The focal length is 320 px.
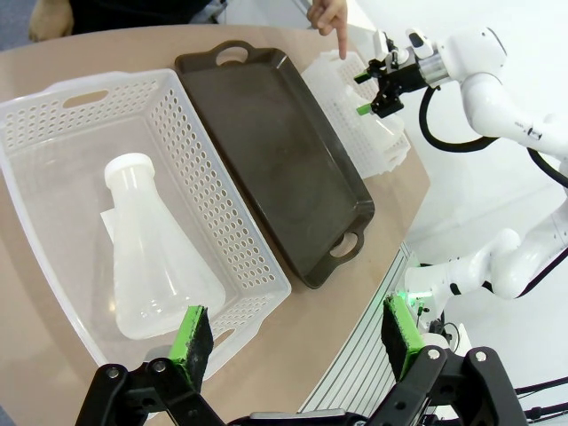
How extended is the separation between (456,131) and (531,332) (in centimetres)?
128.2

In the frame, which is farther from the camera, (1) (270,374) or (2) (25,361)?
(1) (270,374)

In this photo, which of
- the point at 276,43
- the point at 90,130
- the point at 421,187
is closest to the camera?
the point at 90,130

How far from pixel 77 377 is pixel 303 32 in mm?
851

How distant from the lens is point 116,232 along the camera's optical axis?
0.868 feet

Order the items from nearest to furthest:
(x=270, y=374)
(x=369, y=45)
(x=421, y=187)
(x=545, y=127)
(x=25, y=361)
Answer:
1. (x=25, y=361)
2. (x=270, y=374)
3. (x=545, y=127)
4. (x=421, y=187)
5. (x=369, y=45)

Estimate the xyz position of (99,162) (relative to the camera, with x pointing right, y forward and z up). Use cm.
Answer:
(-20.3, 31.1, 6.0)

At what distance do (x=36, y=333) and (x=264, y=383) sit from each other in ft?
0.899

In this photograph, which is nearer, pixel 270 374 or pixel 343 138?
pixel 270 374

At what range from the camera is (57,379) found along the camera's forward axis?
21.6 centimetres

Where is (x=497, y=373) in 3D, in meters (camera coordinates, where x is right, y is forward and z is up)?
(0.065, 0.074, -0.047)

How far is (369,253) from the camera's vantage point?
24.65 inches

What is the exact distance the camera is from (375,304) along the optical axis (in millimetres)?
834

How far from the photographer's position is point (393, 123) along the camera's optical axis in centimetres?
74.6

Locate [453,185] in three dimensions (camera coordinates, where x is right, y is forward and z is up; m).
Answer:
(0.874, 1.502, 0.168)

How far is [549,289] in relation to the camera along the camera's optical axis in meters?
1.301

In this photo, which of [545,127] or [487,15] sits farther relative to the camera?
[487,15]

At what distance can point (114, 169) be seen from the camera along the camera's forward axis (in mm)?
279

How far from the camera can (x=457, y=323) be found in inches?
68.23

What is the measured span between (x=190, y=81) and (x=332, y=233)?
34.1cm

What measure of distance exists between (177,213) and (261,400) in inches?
10.01

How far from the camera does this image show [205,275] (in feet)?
0.947

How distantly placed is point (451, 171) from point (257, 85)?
1303mm
